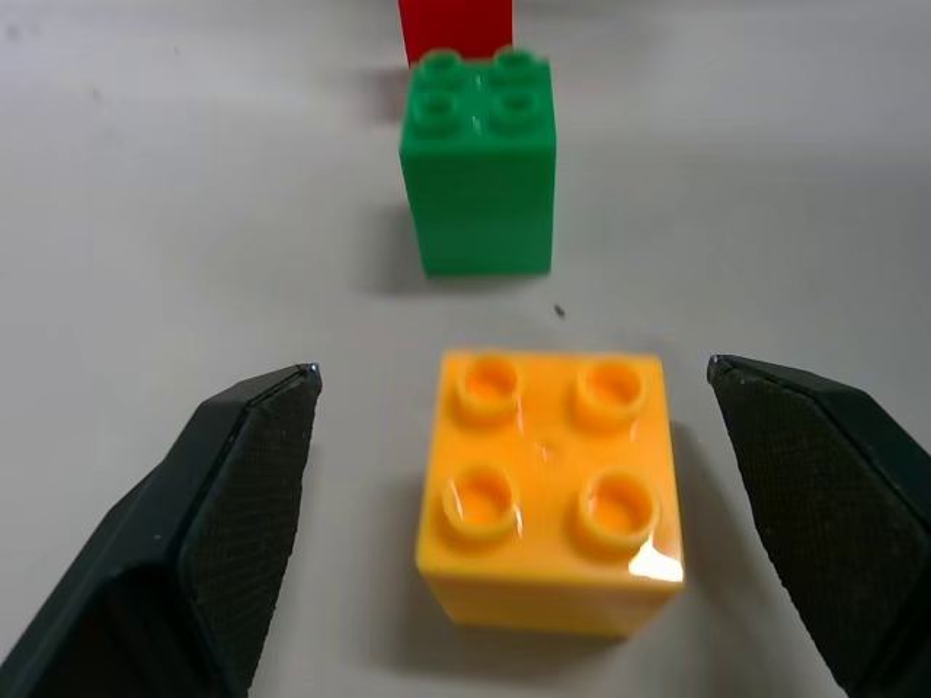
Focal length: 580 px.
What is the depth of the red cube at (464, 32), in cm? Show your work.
Real size ≈ 3.0 cm
Edges: (403, 32), (511, 32)
Size in pixels = 511 − 403 = 108 px
Distance = focal length × real size ÷ size in pixels = 580 × 3.0 ÷ 108 = 16.1 cm
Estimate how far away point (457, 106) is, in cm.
10.9
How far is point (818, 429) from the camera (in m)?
0.070
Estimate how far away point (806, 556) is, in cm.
7.3
